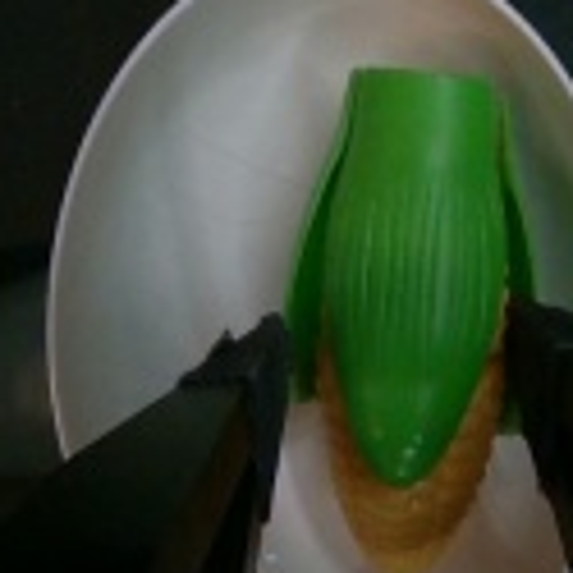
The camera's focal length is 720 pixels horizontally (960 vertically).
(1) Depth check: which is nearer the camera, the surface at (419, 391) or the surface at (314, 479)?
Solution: That's the surface at (419, 391).
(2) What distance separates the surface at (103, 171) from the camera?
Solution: 14.8 cm.
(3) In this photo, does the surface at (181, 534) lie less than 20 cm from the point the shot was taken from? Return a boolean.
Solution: true
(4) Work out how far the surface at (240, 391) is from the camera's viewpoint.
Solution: About 11.3 cm.
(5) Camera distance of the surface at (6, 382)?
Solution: 16.6 cm, roughly.
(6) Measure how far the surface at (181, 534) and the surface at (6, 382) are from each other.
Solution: Around 9.6 cm.
